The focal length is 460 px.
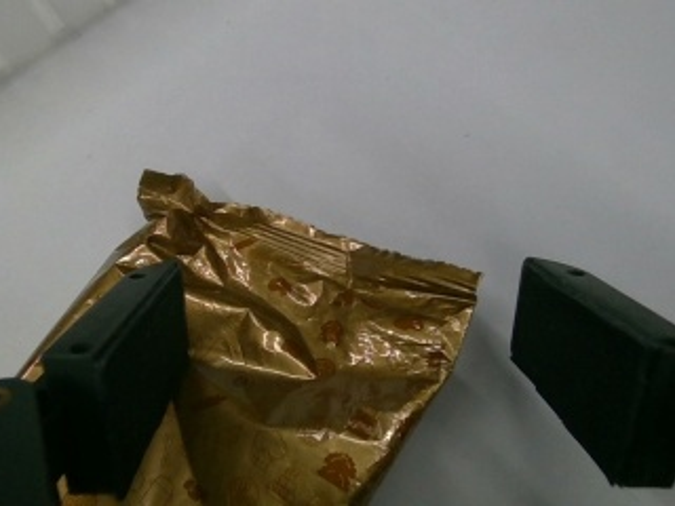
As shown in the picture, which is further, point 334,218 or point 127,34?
point 127,34

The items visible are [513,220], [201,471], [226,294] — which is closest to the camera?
[201,471]

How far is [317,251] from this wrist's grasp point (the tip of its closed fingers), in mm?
10

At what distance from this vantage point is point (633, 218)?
0.125 m

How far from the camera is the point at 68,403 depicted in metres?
0.059

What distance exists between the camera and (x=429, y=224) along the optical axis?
13.0 cm

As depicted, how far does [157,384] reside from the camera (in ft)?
0.235

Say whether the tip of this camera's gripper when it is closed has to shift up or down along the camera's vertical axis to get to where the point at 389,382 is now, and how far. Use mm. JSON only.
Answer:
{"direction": "down", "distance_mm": 19}

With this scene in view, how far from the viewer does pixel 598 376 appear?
7.3 centimetres

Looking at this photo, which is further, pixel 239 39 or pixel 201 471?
pixel 239 39

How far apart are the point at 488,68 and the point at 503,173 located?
4.0 cm

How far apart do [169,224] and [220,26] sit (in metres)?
0.102

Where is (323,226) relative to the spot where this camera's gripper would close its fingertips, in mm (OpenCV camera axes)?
(-6, -14, 20)

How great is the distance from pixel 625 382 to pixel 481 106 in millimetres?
100

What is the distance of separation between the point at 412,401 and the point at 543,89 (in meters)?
0.109

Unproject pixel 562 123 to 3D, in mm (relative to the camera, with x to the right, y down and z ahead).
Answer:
(66, -39, 139)

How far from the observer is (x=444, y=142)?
14.1cm

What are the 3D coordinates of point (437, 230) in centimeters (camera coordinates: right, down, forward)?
(2.8, -0.6, 12.9)

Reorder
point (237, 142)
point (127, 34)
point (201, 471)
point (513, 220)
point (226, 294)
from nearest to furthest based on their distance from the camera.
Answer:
point (201, 471) < point (226, 294) < point (513, 220) < point (237, 142) < point (127, 34)

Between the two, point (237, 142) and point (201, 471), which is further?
point (237, 142)

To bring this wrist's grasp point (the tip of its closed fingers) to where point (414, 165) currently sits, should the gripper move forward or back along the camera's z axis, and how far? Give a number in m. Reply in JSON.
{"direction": "forward", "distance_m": 0.026}

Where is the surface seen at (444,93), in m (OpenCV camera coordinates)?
(0.034, -0.051, 0.148)

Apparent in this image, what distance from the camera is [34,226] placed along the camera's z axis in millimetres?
143

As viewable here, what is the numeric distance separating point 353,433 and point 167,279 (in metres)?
0.044

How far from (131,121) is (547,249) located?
0.458ft

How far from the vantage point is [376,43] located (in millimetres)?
160

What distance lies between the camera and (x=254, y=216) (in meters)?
0.114
